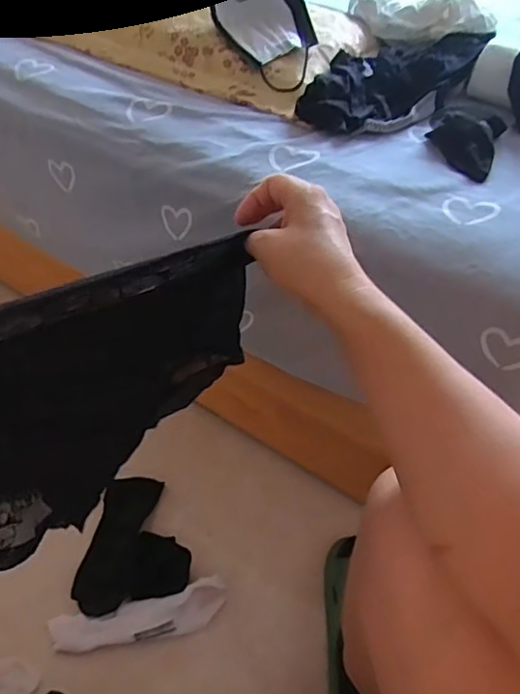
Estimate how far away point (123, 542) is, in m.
0.742
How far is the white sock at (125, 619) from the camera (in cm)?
69.5
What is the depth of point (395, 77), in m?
0.641
